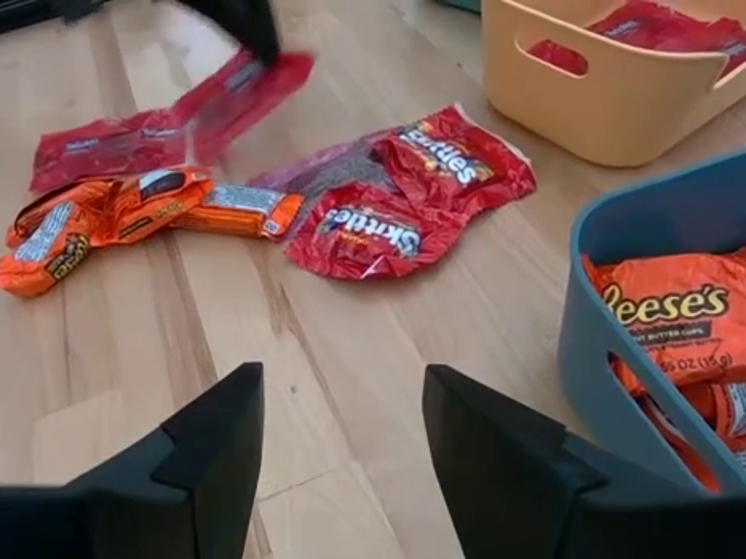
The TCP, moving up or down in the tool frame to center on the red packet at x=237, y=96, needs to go 6 centimeters up.
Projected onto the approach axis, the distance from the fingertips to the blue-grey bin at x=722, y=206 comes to 11 centimeters.
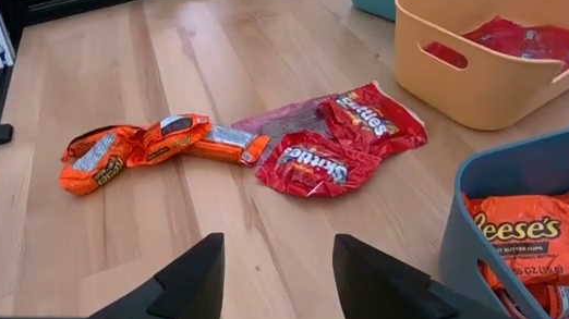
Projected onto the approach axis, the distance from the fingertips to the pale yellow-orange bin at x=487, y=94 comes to 18 centimeters.
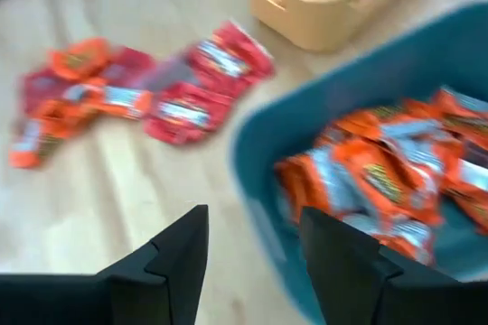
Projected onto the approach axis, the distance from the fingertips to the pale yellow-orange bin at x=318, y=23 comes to 18 centimeters.
